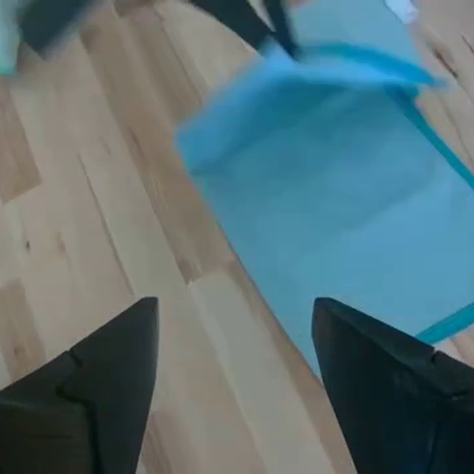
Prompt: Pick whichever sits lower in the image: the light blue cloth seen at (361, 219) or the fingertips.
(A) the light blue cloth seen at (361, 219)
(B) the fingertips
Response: (B) the fingertips

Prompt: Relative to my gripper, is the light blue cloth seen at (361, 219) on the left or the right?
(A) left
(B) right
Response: (B) right

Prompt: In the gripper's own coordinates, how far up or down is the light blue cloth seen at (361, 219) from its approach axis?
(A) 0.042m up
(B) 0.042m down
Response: (B) 0.042m down

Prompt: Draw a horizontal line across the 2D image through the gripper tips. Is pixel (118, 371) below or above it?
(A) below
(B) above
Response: (A) below

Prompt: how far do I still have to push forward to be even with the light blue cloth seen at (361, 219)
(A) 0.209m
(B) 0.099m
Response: (A) 0.209m

